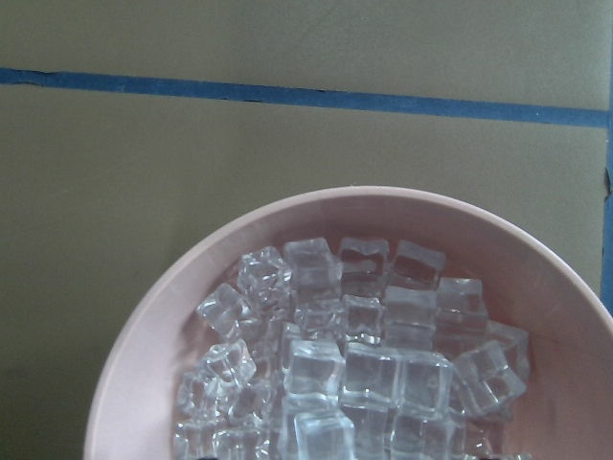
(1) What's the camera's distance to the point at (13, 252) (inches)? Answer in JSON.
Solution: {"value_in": 10.2}
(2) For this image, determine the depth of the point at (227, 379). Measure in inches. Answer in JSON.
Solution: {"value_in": 8.0}
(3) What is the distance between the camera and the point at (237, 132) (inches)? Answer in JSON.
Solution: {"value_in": 10.3}
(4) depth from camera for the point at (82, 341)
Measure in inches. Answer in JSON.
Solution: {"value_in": 10.1}
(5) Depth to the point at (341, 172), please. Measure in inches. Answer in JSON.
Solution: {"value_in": 10.2}
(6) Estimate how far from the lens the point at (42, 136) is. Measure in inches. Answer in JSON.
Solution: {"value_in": 10.3}
